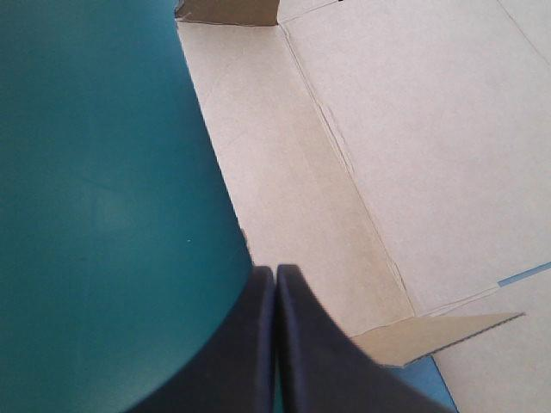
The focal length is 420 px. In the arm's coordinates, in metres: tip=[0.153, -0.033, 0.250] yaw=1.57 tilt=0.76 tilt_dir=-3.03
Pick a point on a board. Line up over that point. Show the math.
Board: pixel (413, 155)
Going straight down, the gripper lands at: (307, 332)
Offset right in the picture ≈ 0.089 m
Offset up in the picture ≈ 0.126 m
Picture right, in the arm's axes = (cos(yaw), sin(yaw)) = (cos(1.57), sin(1.57)) = (0.001, 1.000)
Picture up, in the arm's axes = (-sin(yaw), cos(yaw)) = (-1.000, 0.001)
Move = offset right × picture right + offset up × picture up = 0.089 × (0.001, 1.000) + 0.126 × (-1.000, 0.001) = (-0.126, 0.089) m
Goal = tip + move = (0.153, -0.033) + (-0.126, 0.089) = (0.027, 0.056) m
Length of the move = √((-0.126)² + 0.089²) = 0.154 m
Lined up before the move (within 0.02 m)? 0.154 ≥ 0.02, so no
